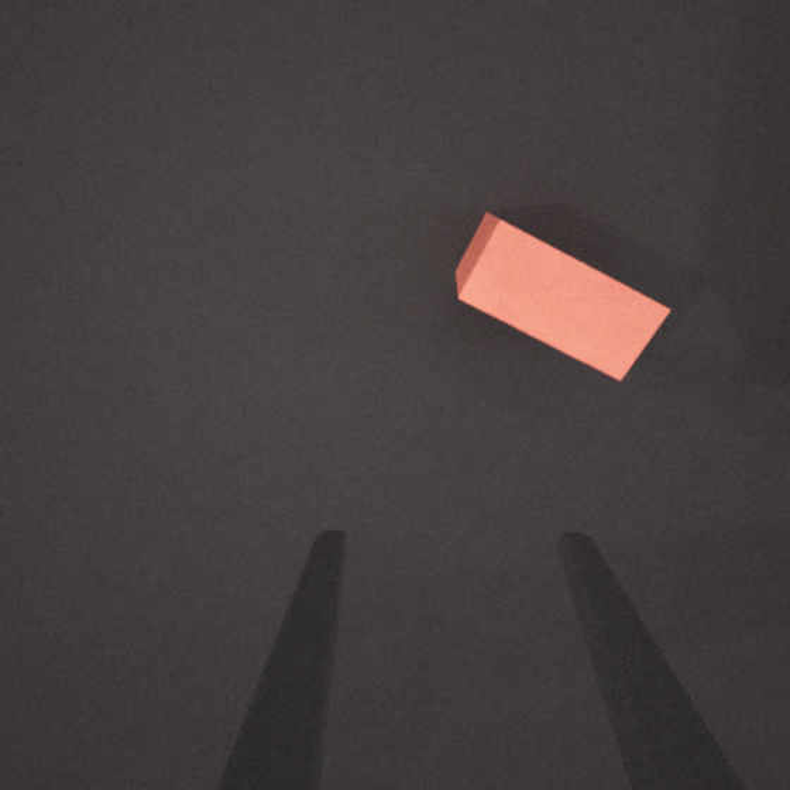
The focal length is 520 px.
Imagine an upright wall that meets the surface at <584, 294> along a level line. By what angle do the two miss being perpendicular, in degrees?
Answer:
0
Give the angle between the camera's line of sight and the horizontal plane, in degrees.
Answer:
68
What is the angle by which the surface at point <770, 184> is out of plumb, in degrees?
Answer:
90
